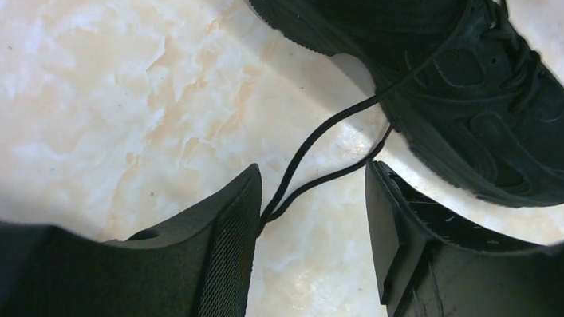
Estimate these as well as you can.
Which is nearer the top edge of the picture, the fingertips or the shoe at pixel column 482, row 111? the shoe at pixel column 482, row 111
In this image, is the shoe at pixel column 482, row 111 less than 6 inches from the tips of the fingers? yep
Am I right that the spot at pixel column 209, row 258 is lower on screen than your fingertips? yep
